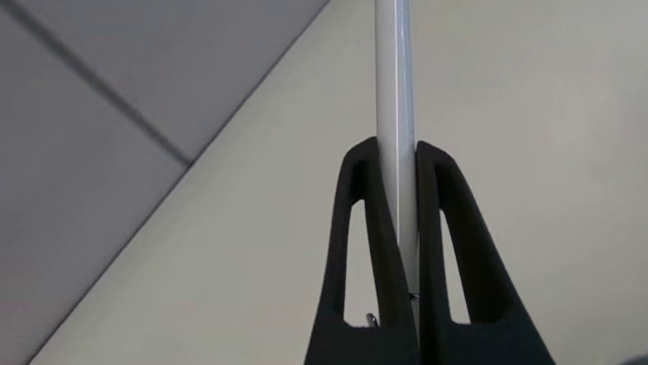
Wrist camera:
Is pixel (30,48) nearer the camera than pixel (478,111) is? Yes
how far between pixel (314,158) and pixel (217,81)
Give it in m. 0.081
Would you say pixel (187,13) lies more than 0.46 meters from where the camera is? No
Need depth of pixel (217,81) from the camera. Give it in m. 0.354
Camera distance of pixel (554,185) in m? 0.312
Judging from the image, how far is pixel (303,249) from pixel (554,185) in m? 0.158
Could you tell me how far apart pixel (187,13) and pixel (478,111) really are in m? 0.188
